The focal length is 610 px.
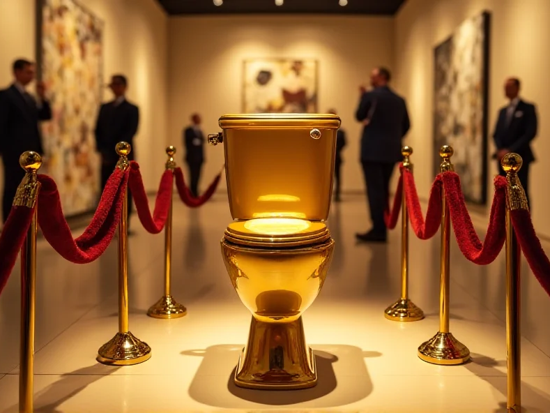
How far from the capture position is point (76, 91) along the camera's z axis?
757 centimetres

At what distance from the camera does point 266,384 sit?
2.19 meters

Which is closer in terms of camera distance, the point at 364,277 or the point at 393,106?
the point at 364,277

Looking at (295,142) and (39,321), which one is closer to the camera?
(295,142)

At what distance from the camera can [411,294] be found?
372 cm

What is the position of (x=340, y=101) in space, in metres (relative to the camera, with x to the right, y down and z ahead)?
(1.50, -2.40, 13.95)

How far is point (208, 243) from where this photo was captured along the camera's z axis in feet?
19.2

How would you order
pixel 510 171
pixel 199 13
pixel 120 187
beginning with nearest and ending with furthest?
pixel 510 171
pixel 120 187
pixel 199 13

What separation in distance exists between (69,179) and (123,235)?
17.2 ft

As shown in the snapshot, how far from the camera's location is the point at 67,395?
2.11 metres

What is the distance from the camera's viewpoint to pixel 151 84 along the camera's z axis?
12.6 metres

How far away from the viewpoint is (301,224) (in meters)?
2.34

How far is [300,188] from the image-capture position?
2.54 meters

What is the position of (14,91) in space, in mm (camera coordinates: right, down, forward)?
(-2322, -1021, 5426)

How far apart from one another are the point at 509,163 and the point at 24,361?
157cm

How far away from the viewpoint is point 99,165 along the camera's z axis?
8.40 metres

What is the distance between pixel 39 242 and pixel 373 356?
4132 millimetres

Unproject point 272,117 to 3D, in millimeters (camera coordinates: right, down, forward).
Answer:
(-11, -359, 2461)

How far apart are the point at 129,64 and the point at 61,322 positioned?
8.43 meters

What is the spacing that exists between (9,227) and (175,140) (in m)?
12.7

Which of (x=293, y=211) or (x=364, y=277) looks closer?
(x=293, y=211)

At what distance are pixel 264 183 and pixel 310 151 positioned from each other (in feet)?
0.76

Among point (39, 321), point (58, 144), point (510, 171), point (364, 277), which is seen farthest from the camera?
point (58, 144)
